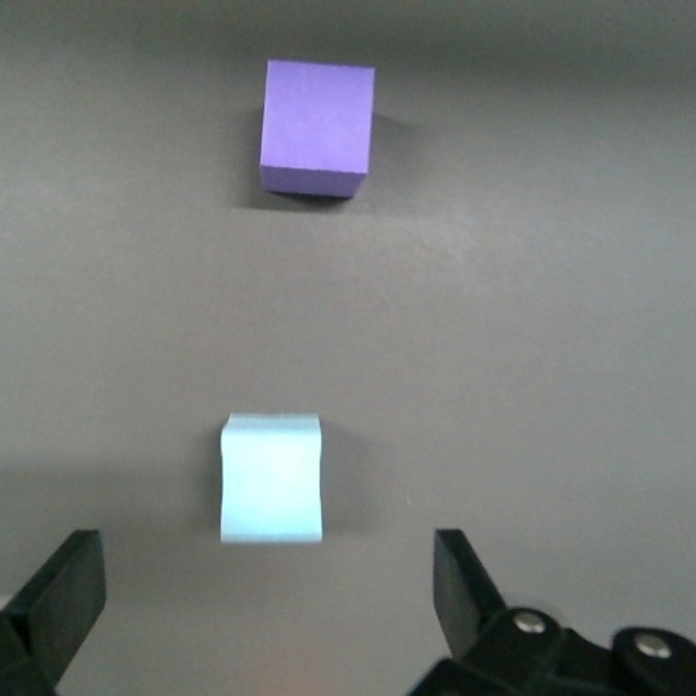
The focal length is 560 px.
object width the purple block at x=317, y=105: 2.4 in
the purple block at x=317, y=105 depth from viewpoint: 12.7 in
